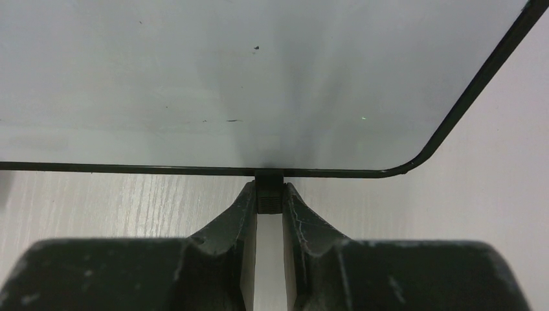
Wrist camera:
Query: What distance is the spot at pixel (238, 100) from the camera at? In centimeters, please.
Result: 10.8
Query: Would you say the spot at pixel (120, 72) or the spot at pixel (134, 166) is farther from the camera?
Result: spot at pixel (134, 166)
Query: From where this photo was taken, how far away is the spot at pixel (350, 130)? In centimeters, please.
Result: 12.2
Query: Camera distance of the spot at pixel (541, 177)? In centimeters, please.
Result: 17.4
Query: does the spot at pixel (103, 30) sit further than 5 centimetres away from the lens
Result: yes
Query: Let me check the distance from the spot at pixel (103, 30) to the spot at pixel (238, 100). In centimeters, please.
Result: 4.8
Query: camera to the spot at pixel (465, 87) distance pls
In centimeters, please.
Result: 10.3
